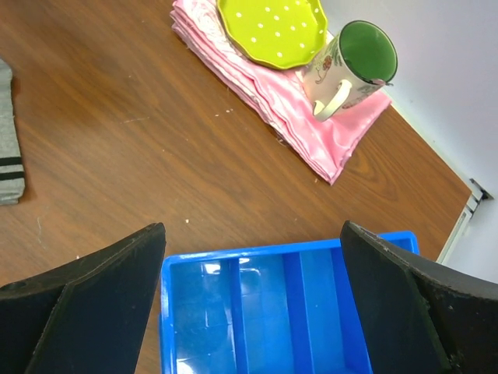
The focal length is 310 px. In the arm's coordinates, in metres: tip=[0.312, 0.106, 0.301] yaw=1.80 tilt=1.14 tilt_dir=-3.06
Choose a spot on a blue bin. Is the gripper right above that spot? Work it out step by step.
Blue bin: pixel (270, 309)
Spot straight below the gripper: (188, 252)
Offset right in the image ≈ 0.116 m
Offset up in the image ≈ -0.077 m
Image right, in the arm's axes = (cos(yaw), sin(yaw)) = (cos(1.80), sin(1.80)) = (-0.227, 0.974)
Image up, in the arm's axes = (-sin(yaw), cos(yaw)) = (-0.974, -0.227)
Move = offset right · image right + offset up · image up = 0.116 · (-0.227, 0.974) + (-0.077) · (-0.974, -0.227) = (0.049, 0.130) m
Target = tip + move = (0.312, 0.106) + (0.049, 0.130) = (0.361, 0.236) m
Length of the move = √(0.049² + 0.130²) = 0.139 m
Lined up (within 0.02 m)? 0.139 ≥ 0.02, so no
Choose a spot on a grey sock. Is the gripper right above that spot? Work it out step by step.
Grey sock: pixel (11, 165)
Spot straight below the gripper: (188, 252)
Offset right in the image ≈ -0.218 m
Offset up in the image ≈ 0.099 m
Image right, in the arm's axes = (cos(yaw), sin(yaw)) = (cos(1.80), sin(1.80)) = (-0.227, 0.974)
Image up, in the arm's axes = (-sin(yaw), cos(yaw)) = (-0.974, -0.227)
Move = offset right · image right + offset up · image up = -0.218 · (-0.227, 0.974) + 0.099 · (-0.974, -0.227) = (-0.047, -0.235) m
Target = tip + move = (0.312, 0.106) + (-0.047, -0.235) = (0.265, -0.129) m
Length of the move = √((-0.047)² + (-0.235)²) = 0.240 m
Lined up (within 0.02 m)? 0.240 ≥ 0.02, so no
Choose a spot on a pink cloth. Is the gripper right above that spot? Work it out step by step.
Pink cloth: pixel (274, 93)
Spot straight below the gripper: (188, 252)
Offset right in the image ≈ 0.114 m
Offset up in the image ≈ 0.241 m
Image right, in the arm's axes = (cos(yaw), sin(yaw)) = (cos(1.80), sin(1.80)) = (-0.227, 0.974)
Image up, in the arm's axes = (-sin(yaw), cos(yaw)) = (-0.974, -0.227)
Move = offset right · image right + offset up · image up = 0.114 · (-0.227, 0.974) + 0.241 · (-0.974, -0.227) = (-0.261, 0.056) m
Target = tip + move = (0.312, 0.106) + (-0.261, 0.056) = (0.051, 0.162) m
Length of the move = √((-0.261)² + 0.056²) = 0.267 m
Lined up (within 0.02 m)? 0.267 ≥ 0.02, so no
